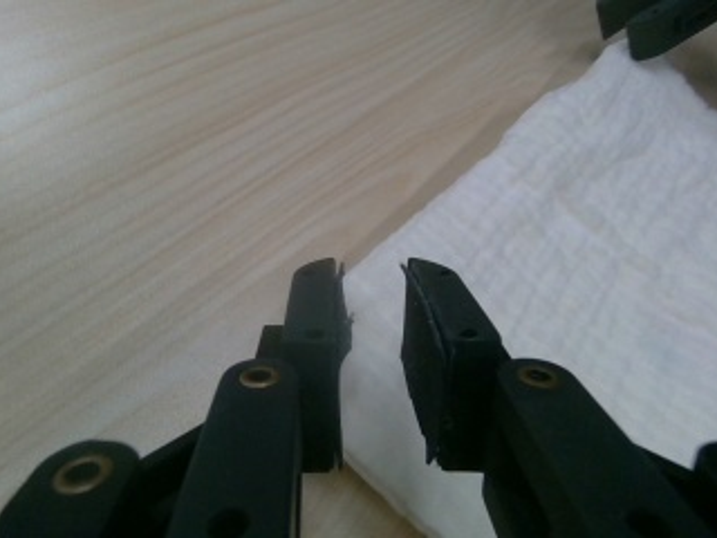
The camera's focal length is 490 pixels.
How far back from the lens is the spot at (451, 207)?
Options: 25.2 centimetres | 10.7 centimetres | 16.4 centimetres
16.4 centimetres
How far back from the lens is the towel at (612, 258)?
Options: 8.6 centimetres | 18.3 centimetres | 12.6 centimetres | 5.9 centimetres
18.3 centimetres
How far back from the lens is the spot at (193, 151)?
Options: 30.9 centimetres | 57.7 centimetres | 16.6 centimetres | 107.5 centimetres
16.6 centimetres
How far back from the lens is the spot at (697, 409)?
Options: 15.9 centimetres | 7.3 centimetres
15.9 centimetres
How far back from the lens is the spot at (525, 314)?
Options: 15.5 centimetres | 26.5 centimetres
15.5 centimetres
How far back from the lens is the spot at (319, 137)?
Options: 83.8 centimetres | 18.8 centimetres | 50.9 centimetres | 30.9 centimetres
18.8 centimetres
